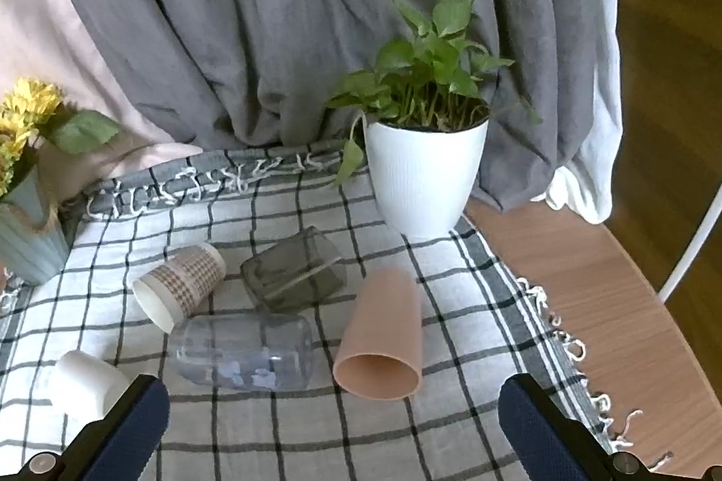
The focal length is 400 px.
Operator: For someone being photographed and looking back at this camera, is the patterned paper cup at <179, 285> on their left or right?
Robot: Right.
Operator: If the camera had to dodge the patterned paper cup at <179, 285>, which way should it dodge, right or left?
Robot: Right.
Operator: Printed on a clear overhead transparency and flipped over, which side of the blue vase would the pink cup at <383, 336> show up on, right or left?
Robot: Left.
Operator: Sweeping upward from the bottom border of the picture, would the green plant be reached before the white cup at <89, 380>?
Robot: No.
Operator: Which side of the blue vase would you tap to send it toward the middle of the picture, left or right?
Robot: Left.
